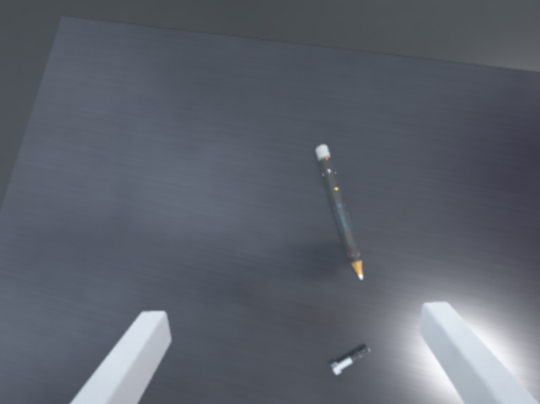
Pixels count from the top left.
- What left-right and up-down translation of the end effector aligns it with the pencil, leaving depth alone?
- right by 3.3 centimeters / up by 2.7 centimeters
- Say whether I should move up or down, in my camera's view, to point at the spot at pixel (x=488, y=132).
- up
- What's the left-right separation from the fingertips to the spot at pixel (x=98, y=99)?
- left by 15.8 centimeters
